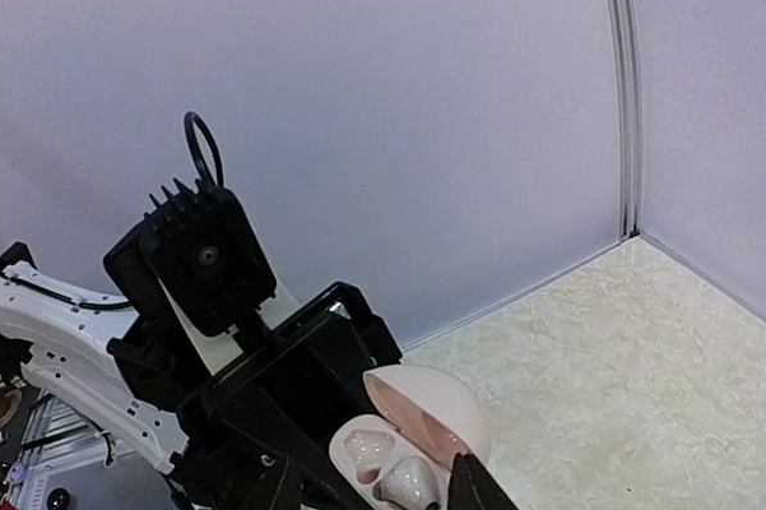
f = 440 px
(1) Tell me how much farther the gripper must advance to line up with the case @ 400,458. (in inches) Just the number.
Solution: 0.5
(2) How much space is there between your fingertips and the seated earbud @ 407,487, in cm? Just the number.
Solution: 1.1
